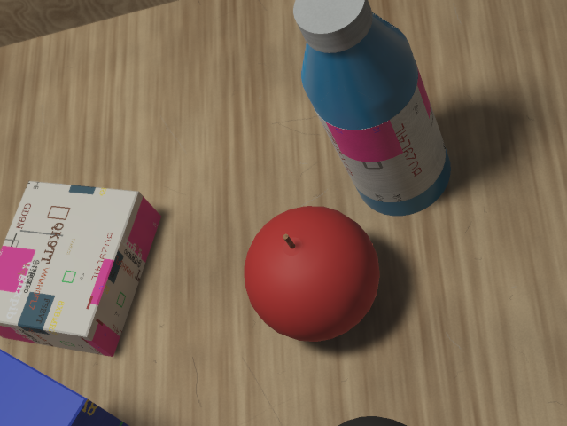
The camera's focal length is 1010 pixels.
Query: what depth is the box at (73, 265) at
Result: 52.3 cm.
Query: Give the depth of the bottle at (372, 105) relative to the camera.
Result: 42.7 cm.
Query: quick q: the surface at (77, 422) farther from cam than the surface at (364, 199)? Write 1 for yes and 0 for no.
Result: 0
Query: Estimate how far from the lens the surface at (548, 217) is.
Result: 48.5 cm.
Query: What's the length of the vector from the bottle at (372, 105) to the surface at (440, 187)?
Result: 9.3 cm.
